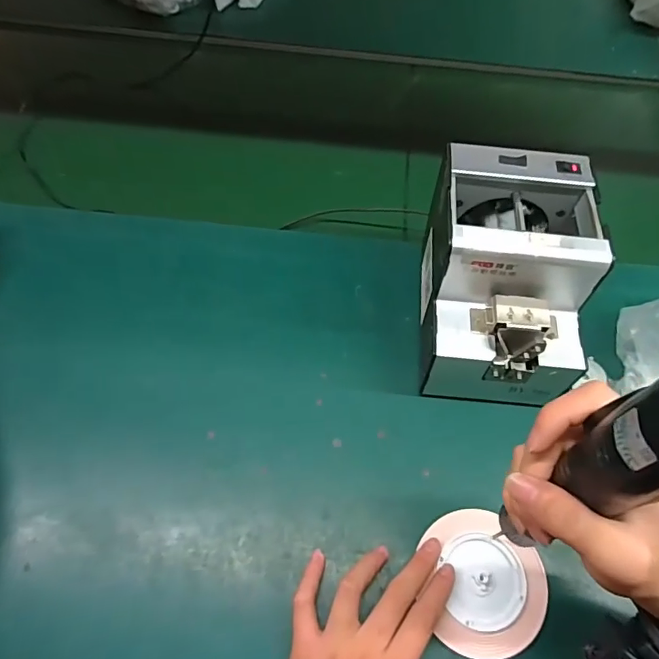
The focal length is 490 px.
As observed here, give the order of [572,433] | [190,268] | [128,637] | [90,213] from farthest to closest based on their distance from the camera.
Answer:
[90,213] > [190,268] > [128,637] > [572,433]

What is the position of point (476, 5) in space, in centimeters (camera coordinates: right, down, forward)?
(28.2, -61.3, 91.0)

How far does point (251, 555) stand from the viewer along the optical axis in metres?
0.382

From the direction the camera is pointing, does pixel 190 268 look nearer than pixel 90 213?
Yes

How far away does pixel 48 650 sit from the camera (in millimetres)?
352

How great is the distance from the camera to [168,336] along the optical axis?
47.9 centimetres

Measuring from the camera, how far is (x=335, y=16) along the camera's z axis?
89.5cm

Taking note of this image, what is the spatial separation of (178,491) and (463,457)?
240mm

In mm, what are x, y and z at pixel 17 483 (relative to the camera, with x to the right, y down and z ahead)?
(-252, 126, 416)

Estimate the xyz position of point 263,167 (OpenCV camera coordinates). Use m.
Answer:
(-0.086, -0.215, 0.662)

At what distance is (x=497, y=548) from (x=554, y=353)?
0.163 meters

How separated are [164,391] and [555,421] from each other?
0.340m

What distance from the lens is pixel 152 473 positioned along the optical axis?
1.364ft

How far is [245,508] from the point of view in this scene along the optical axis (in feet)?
1.322

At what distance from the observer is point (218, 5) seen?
0.812 meters

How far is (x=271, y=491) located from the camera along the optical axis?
412 mm

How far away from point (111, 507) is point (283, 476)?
0.137 metres

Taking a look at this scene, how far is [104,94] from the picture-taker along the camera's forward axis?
701mm

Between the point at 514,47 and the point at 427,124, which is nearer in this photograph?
the point at 427,124

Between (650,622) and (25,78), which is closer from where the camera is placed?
(650,622)

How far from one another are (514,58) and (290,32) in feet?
1.320

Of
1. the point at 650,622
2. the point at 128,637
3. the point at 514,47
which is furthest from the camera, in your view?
the point at 514,47

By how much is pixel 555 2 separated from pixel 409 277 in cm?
75.2
